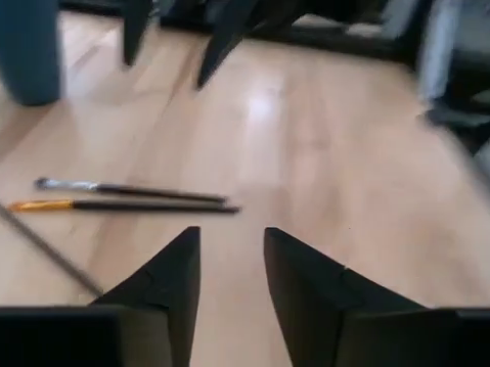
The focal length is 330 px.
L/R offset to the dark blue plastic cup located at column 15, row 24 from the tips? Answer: left: 6.8 inches
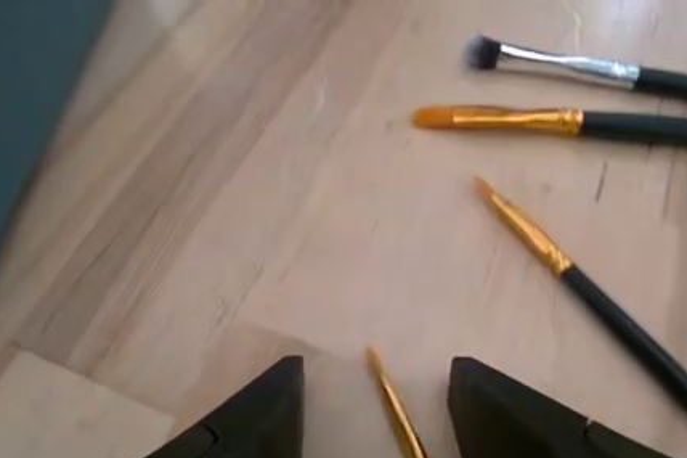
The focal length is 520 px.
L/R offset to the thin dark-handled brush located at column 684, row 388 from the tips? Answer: right: 2.5 inches
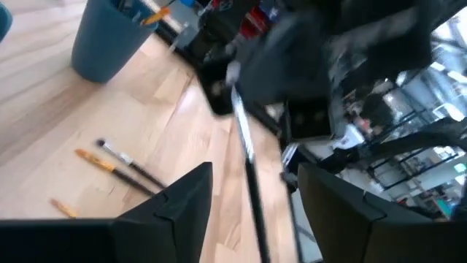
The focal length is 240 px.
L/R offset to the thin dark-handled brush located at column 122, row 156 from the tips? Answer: left: 6.3 inches
